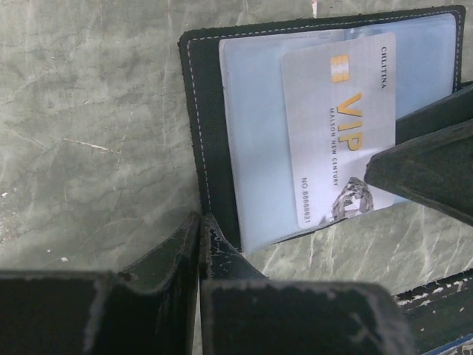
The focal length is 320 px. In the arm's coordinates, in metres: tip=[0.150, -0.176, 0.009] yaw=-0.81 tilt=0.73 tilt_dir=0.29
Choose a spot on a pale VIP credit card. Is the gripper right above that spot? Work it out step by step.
Pale VIP credit card: at (338, 126)
Spot straight below the gripper: (198, 215)
Offset right in the picture ~ 0.064 m
Offset up in the picture ~ 0.041 m
Picture right, in the arm's axes = (cos(yaw), sin(yaw)) = (cos(-0.81), sin(-0.81)) = (0.689, -0.724)
Picture up, in the arm's axes = (-sin(yaw), cos(yaw)) = (0.724, 0.689)
Move = offset right * picture right + offset up * picture up = 0.064 * (0.689, -0.724) + 0.041 * (0.724, 0.689) = (0.074, -0.018) m
Goal = tip + move = (0.150, -0.176) + (0.074, -0.018) = (0.224, -0.194) m
Distance to move = sqrt(0.074**2 + (-0.018)**2) = 0.076 m
Lined up (within 0.02 m)? 0.076 >= 0.02, so no
